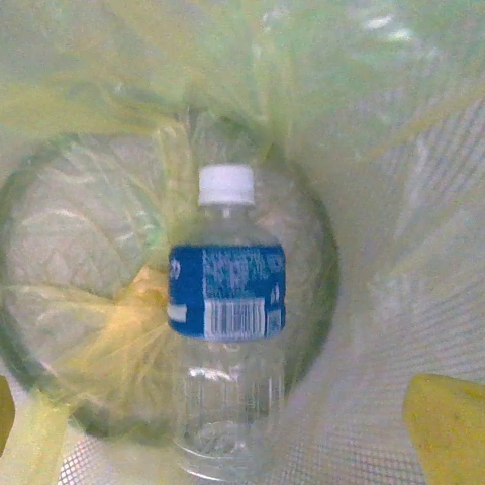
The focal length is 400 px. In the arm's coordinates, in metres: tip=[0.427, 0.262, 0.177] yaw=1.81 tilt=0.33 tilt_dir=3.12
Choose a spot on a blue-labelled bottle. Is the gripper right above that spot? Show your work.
Blue-labelled bottle: at (226, 312)
Going straight down, the gripper lands at: (186, 286)
Error right in the image ≈ 0.019 m
Error up in the image ≈ -0.012 m
Image right, in the arm's axes = (cos(yaw), sin(yaw)) = (cos(1.81), sin(1.81)) = (-0.237, 0.972)
Image up, in the arm's axes = (-sin(yaw), cos(yaw)) = (-0.972, -0.237)
Move = error right · image right + error up · image up = 0.019 · (-0.237, 0.972) + (-0.012) · (-0.972, -0.237) = (0.007, 0.021) m
Goal = tip + move = (0.427, 0.262) + (0.007, 0.021) = (0.434, 0.283) m
Distance to move = √(0.007² + 0.021²) = 0.022 m
Lined up (within 0.02 m)? 0.022 ≥ 0.02, so no
